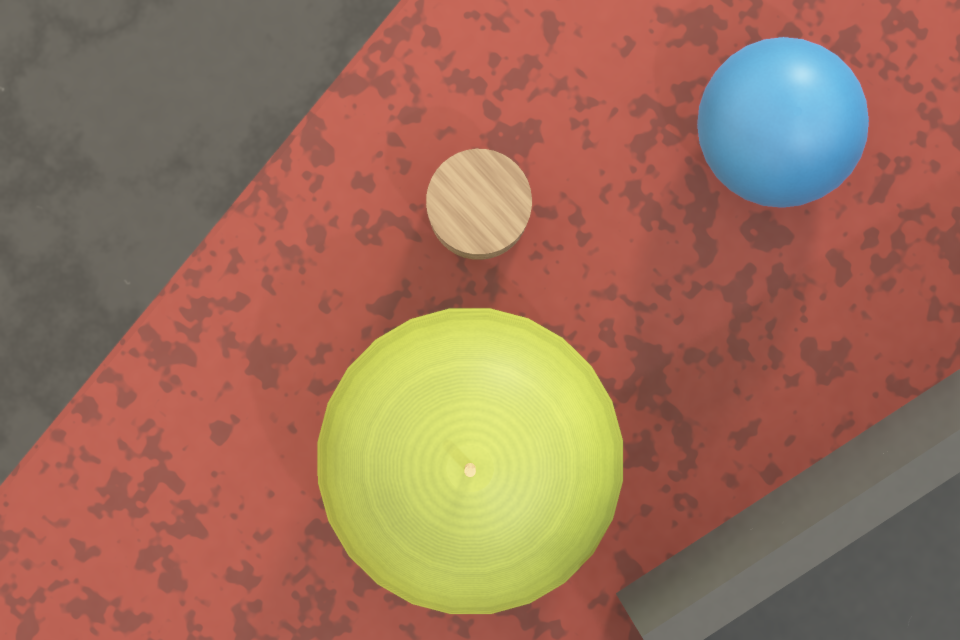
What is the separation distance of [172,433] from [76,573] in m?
0.045

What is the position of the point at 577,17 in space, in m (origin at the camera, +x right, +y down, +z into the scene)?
(0.026, -0.080, 0.485)

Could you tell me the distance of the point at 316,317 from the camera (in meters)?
0.483

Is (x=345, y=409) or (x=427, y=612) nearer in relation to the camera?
(x=345, y=409)

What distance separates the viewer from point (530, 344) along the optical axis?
1.408ft

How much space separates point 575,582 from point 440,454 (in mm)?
85

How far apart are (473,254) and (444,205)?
14 mm

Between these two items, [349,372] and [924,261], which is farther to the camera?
[924,261]

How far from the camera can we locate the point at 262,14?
3.907 ft

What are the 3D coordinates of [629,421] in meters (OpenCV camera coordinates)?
(0.040, 0.027, 0.483)

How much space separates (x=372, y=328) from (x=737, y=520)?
0.108 m

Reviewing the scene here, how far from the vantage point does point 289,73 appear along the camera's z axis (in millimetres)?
1190

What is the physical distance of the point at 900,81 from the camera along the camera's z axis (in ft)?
1.591

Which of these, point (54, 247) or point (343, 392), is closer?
point (343, 392)

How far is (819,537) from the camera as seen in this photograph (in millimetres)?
407

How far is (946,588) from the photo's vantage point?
479 mm

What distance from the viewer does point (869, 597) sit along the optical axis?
1.572ft
